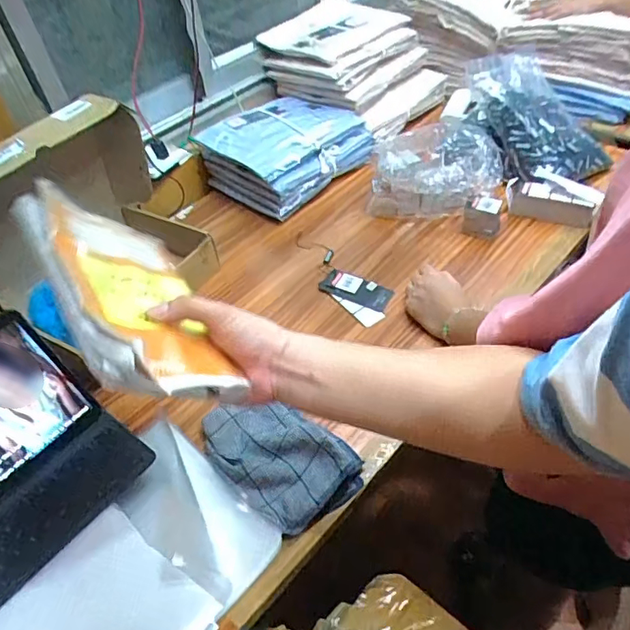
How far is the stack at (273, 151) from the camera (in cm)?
98.5
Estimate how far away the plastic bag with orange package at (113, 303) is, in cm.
41.6
